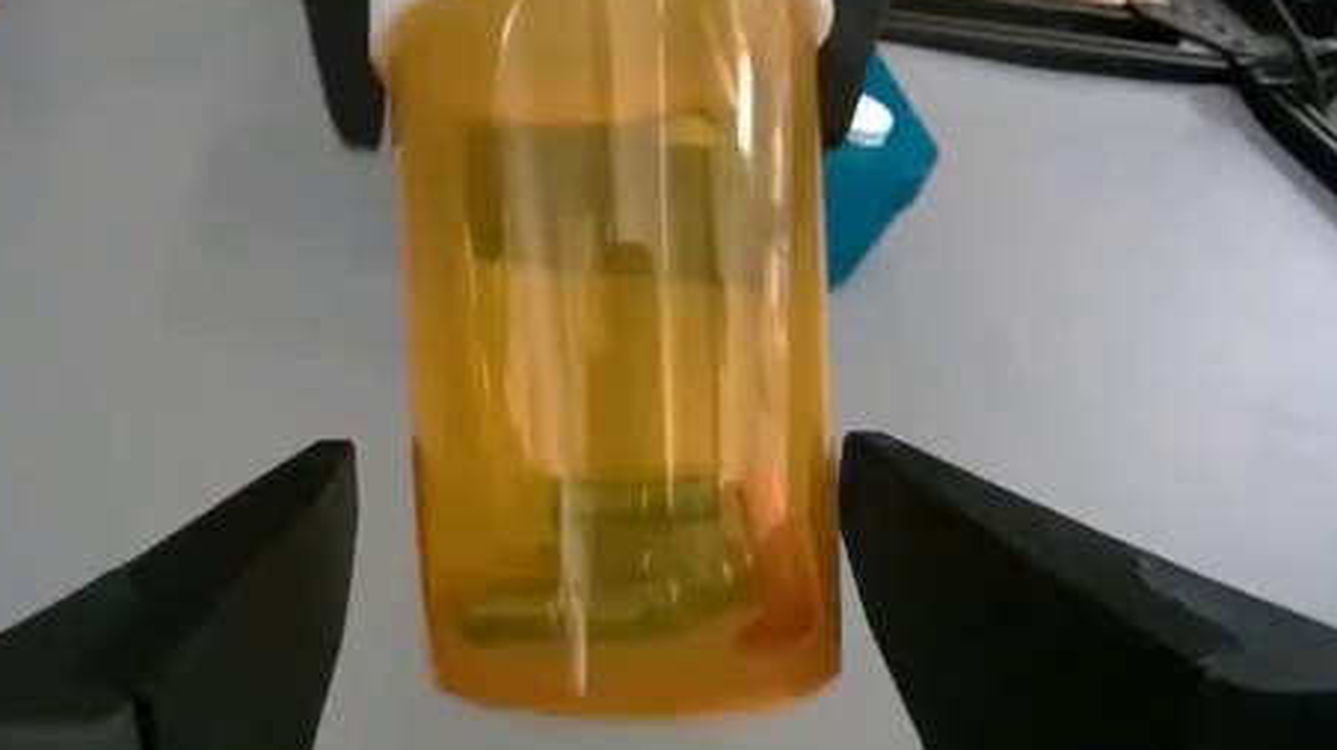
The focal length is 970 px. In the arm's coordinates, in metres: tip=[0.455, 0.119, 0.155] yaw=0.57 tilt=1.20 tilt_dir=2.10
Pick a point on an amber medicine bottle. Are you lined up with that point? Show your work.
Amber medicine bottle: pixel (609, 303)
Spot straight below the gripper: (621, 487)
Error right in the picture ≈ -0.008 m
Error up in the picture ≈ -0.007 m (measured parallel to the ground, though from here the point appears above the landing spot)
Picture right, in the arm's axes = (cos(yaw), sin(yaw)) = (cos(0.57), sin(0.57)) = (0.842, 0.540)
Picture up, in the arm's axes = (-sin(yaw), cos(yaw)) = (-0.540, 0.842)
Move = error right × picture right + error up × picture up = -0.008 × (0.842, 0.540) + (-0.007) × (-0.540, 0.842) = (-0.003, -0.010) m
New position = tip + move = (0.455, 0.119) + (-0.003, -0.010) = (0.452, 0.109) m
Length of the move = √((-0.003)² + (-0.010)²) = 0.010 m
Lined up (within 0.02 m)? 0.010 < 0.02, so yes
